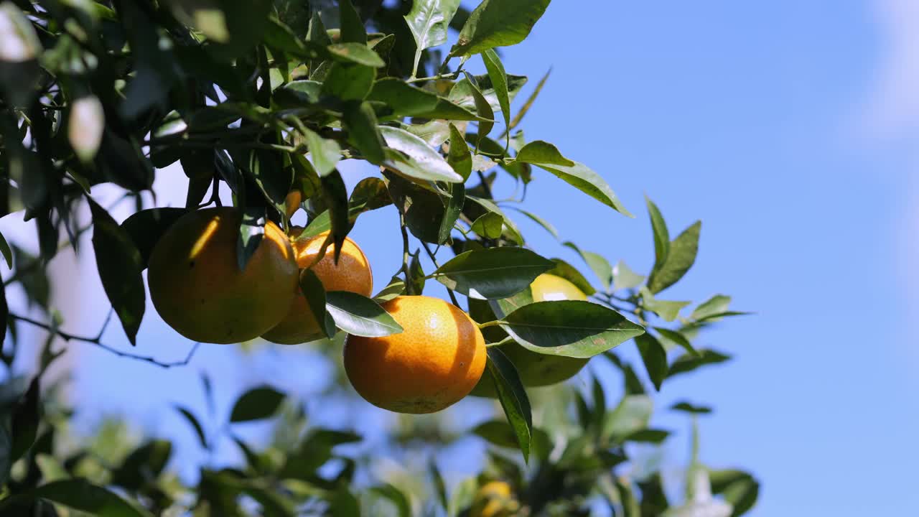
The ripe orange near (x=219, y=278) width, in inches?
2.9 inches

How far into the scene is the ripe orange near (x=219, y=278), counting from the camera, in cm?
66.3 centimetres

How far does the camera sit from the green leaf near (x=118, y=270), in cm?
64.8 centimetres

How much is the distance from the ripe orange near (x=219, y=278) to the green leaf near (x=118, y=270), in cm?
4.9 centimetres

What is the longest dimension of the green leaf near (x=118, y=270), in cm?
7.6 centimetres

